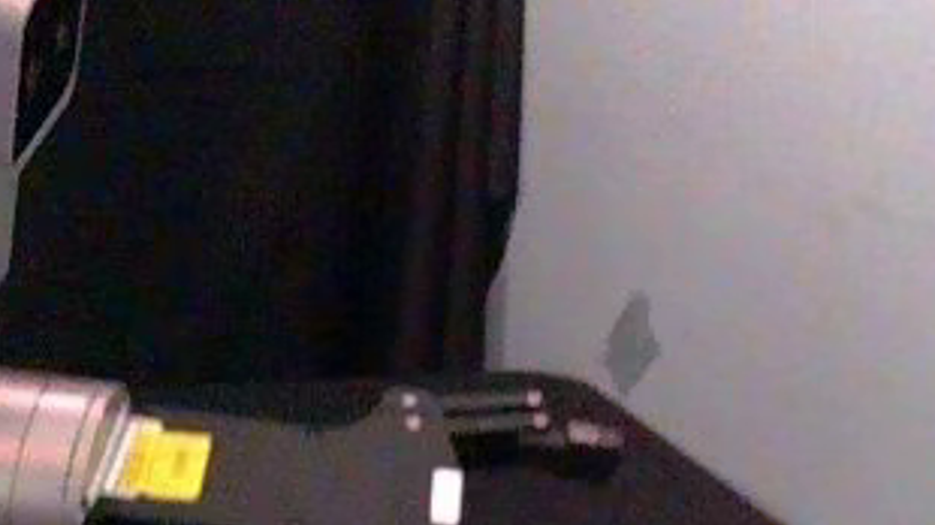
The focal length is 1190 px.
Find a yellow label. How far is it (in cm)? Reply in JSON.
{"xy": [170, 463], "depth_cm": 32.6}
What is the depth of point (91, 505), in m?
0.31
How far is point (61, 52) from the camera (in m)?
0.25
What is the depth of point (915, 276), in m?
0.57
